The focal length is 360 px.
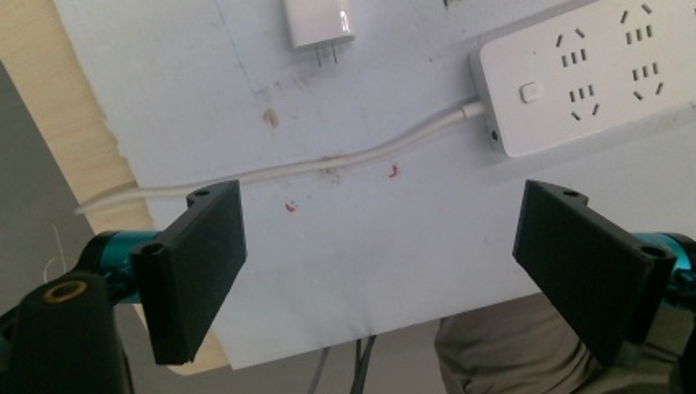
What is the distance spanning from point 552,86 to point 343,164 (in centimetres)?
16.4

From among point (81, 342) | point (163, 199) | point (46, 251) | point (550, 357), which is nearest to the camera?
point (81, 342)

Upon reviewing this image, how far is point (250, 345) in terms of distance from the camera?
1.180 ft

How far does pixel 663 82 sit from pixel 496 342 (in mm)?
344

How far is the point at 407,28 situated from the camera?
272 mm

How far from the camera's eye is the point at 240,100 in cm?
29.8

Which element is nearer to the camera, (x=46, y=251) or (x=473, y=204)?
(x=473, y=204)

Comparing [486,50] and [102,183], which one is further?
[102,183]

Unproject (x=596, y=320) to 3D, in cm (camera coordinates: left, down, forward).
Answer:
(-5.3, 2.6, 7.6)

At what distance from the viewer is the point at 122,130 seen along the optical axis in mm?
315

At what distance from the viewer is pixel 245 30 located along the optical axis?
0.930ft

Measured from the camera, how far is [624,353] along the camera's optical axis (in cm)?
7.0

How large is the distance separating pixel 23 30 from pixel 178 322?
0.39 metres

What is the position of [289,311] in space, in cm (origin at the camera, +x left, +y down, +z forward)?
(5.7, 11.0, 34.5)

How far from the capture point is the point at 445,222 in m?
0.31

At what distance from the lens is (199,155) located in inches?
12.35

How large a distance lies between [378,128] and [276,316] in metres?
0.20
